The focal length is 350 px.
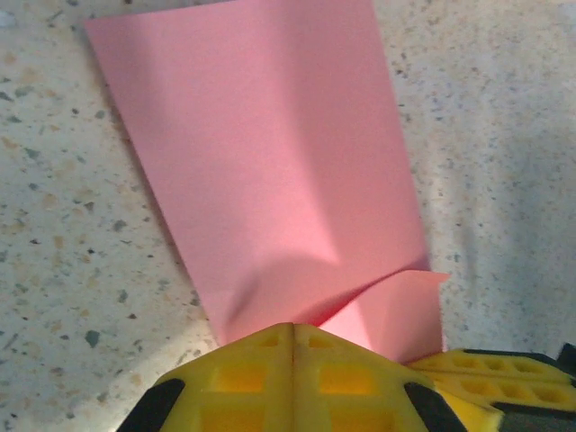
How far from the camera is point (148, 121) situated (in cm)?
9.2

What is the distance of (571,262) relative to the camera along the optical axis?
249mm

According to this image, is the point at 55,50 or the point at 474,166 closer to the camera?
the point at 55,50

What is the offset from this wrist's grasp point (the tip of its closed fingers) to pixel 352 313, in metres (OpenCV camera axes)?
(0.022, 0.002, 0.036)

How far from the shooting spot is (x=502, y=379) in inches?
5.30

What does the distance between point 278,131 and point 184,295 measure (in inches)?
2.25

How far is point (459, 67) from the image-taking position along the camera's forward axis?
16.5 cm

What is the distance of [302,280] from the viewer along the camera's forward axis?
0.383 ft

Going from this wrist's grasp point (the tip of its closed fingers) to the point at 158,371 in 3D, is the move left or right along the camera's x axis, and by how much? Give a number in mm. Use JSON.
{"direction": "left", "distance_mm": 37}

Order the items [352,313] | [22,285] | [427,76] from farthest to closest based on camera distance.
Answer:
1. [427,76]
2. [352,313]
3. [22,285]

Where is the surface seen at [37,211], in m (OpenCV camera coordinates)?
(-0.058, -0.001, 0.080)

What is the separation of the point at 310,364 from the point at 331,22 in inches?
4.41

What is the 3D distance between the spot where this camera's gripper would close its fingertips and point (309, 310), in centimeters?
2.6

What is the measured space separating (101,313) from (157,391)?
0.121ft

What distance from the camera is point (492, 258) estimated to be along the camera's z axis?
18.9cm

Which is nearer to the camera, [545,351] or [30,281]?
[30,281]

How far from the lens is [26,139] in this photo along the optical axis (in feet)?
0.257

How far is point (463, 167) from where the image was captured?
17.1 cm

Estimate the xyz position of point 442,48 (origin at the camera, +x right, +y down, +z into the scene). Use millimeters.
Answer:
(70, -76, 157)

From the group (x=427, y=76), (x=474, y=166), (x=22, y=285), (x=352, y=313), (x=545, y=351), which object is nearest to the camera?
(x=22, y=285)

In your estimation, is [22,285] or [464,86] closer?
[22,285]

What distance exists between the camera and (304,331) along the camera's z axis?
0.276ft

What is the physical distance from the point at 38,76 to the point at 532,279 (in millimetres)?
260

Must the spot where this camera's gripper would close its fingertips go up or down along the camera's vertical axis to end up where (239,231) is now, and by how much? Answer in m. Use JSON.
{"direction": "up", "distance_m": 0.029}

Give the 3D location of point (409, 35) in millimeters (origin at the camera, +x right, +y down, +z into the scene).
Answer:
(51, -75, 145)

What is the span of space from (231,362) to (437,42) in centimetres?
15.7

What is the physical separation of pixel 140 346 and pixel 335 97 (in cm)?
10.1
